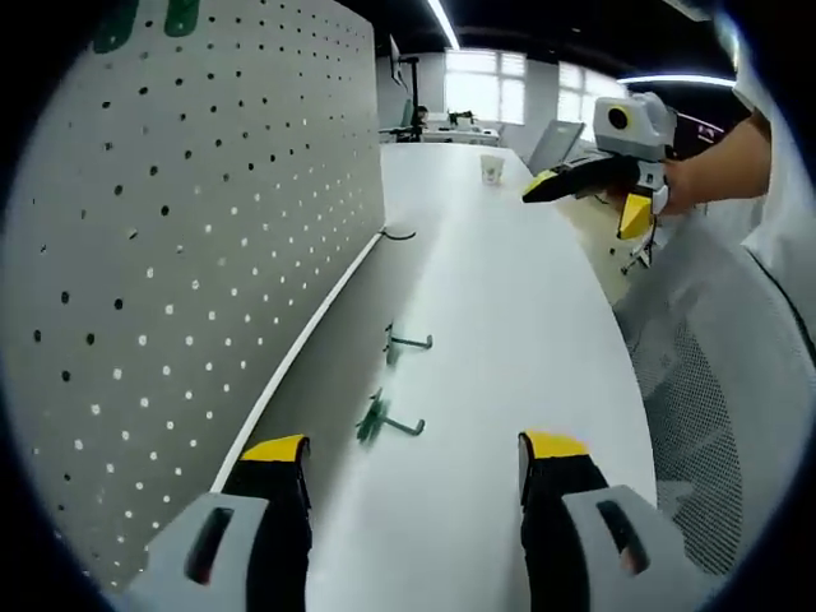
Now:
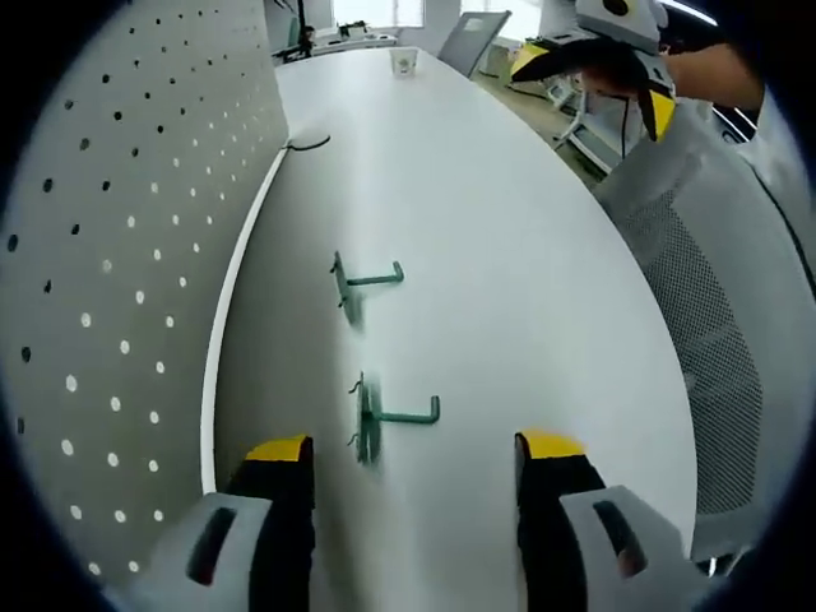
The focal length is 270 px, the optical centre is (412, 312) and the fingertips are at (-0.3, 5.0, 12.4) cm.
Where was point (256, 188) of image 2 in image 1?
[350, 259]
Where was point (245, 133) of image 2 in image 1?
[341, 207]
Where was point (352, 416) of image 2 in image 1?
[364, 411]
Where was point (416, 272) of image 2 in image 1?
[445, 345]
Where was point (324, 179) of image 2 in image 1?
[402, 267]
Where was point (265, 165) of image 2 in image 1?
[360, 244]
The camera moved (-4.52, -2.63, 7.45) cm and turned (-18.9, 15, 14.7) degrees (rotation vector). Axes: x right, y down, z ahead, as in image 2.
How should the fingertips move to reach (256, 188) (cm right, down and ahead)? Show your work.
Same point in image 1: (350, 259)
Lens distortion: too large to triangulate
Estimated depth ≈ 20.5 cm
Right of the camera ≈ -14.7 cm
Down from the camera ≈ -11.7 cm
From the fingertips = (right, down, depth) - fingertips = (-14.7, -11.7, 20.5) - (-0.3, 5.0, 12.4) = (-14.4, -16.7, 8.1) cm
Is that point where the fingertips would close? no
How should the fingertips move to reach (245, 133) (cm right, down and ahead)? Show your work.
Same point in image 1: (341, 207)
Lens distortion: too large to triangulate
Estimated depth ≈ 16.6 cm
Right of the camera ≈ -14.9 cm
Down from the camera ≈ -15.9 cm
From the fingertips = (right, down, depth) - fingertips = (-14.9, -15.9, 16.6) - (-0.3, 5.0, 12.4) = (-14.6, -20.9, 4.2) cm
Is that point where the fingertips would close? no
